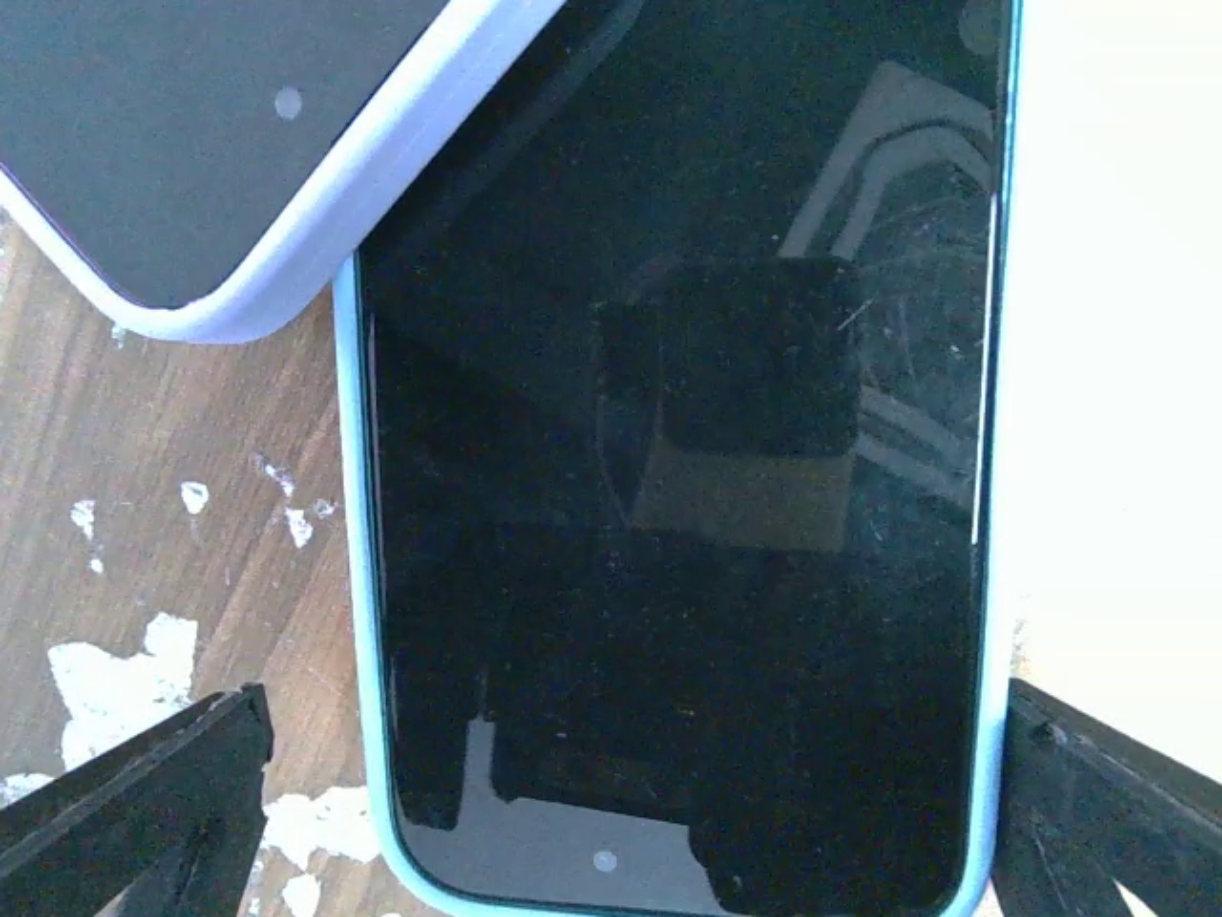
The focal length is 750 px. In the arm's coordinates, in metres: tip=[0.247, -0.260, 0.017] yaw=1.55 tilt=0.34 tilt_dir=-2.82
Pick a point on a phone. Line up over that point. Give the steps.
Phone: pixel (669, 329)
Spot straight below the gripper: (614, 735)
Error right in the picture ≈ 0.008 m
Error up in the picture ≈ 0.051 m
Picture right, in the arm's axes = (cos(yaw), sin(yaw)) = (cos(1.55), sin(1.55)) = (0.021, 1.000)
Picture up, in the arm's axes = (-sin(yaw), cos(yaw)) = (-1.000, 0.021)
Move = error right · picture right + error up · picture up = 0.008 · (0.021, 1.000) + 0.051 · (-1.000, 0.021) = (-0.051, 0.009) m
Target = tip + move = (0.247, -0.260) + (-0.051, 0.009) = (0.196, -0.251) m
Distance to move = √((-0.051)² + 0.009²) = 0.052 m
Lined up before moving (within 0.02 m)? 0.052 ≥ 0.02, so no
